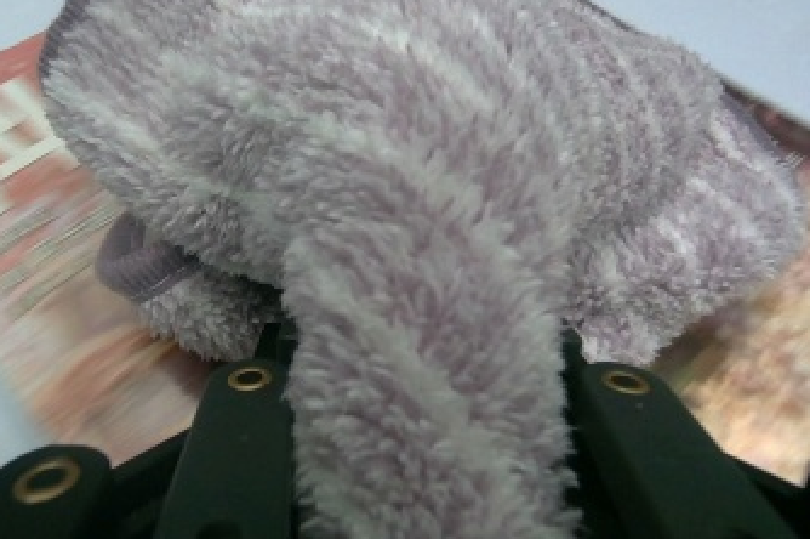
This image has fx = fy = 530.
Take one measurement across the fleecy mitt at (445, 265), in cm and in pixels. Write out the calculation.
Real span ~ 12.6 cm
Edge pixels: (105, 265), (782, 265)
Apparent span = 782 - 105 = 677 px
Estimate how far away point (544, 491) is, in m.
0.064
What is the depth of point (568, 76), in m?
0.084
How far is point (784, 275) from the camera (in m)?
0.124
